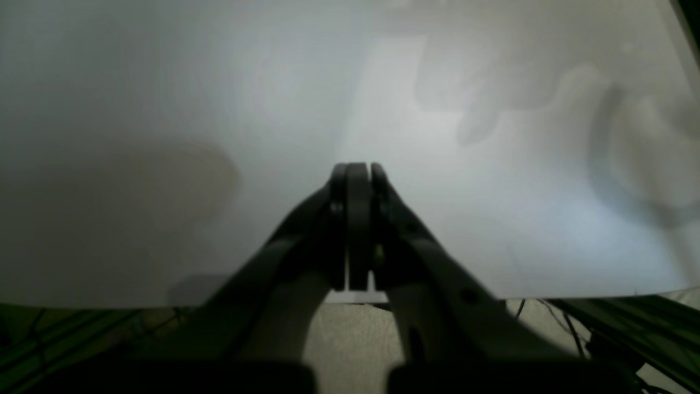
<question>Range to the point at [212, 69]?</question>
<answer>Roughly 17.4 centimeters.</answer>
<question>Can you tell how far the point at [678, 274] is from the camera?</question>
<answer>Roughly 17.9 centimeters.</answer>
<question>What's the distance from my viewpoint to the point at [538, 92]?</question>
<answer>Roughly 17.5 centimeters.</answer>
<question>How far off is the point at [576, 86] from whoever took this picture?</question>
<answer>Roughly 17.4 centimeters.</answer>
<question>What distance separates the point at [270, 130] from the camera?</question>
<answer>Roughly 17.7 centimeters.</answer>
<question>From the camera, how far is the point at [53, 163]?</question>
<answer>Roughly 17.8 centimeters.</answer>
